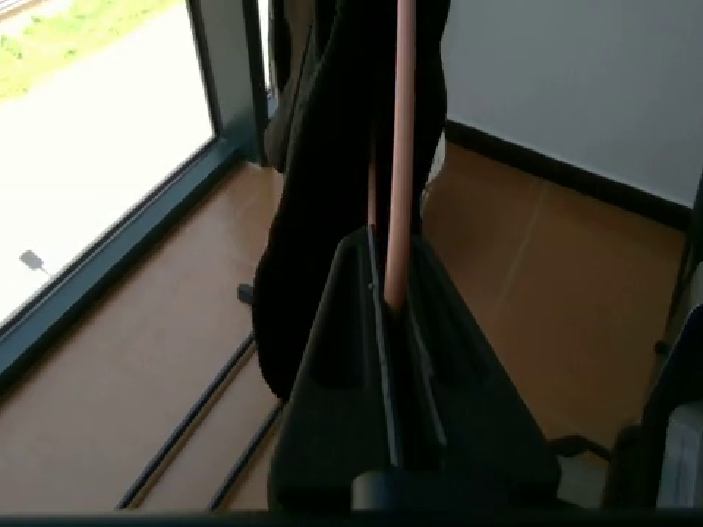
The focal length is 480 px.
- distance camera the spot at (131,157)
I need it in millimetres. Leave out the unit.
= 1360
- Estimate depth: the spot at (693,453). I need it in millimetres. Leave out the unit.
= 308
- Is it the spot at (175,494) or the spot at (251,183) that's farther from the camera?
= spot at (251,183)
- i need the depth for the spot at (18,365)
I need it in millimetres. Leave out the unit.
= 1155
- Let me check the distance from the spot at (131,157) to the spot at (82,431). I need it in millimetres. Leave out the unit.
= 751
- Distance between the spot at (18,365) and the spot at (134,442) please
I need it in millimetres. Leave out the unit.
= 370
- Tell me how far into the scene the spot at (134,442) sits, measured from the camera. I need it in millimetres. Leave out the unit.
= 1084
